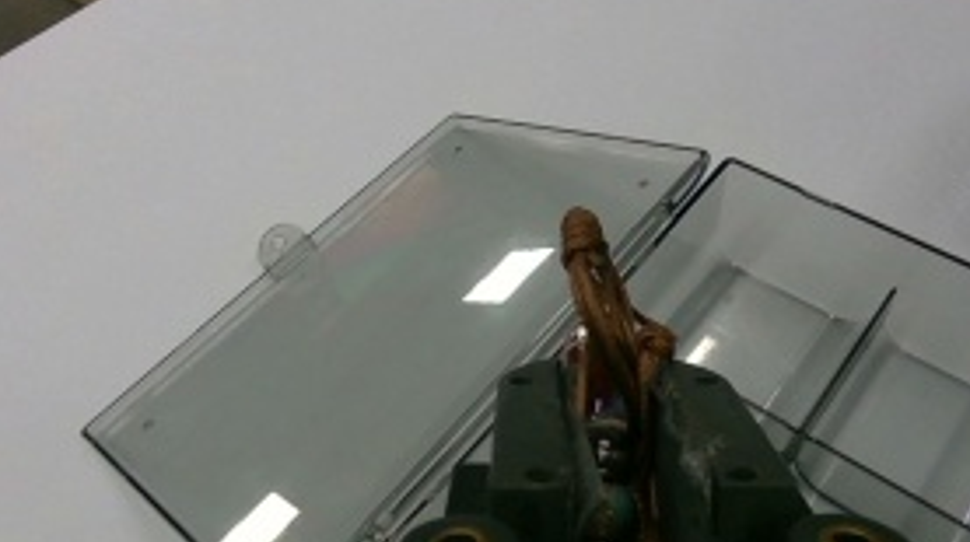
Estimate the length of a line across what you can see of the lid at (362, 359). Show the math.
Physical size ≈ 21.1 cm
Endpoints: (186, 535), (587, 135)
Apparent size = √((587 − 186)² + (535 − 135)²) = 566 px
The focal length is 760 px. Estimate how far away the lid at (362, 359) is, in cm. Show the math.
Depth = focal length × physical size / apparent size = 760 × 21.1 / 566 = 28.3 cm
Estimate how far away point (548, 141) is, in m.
0.313
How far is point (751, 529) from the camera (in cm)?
7.5
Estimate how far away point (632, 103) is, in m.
0.325
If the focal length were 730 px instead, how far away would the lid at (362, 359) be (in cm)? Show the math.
Depth = focal length × physical size / apparent size = 730 × 21.1 / 566 = 27.2 cm
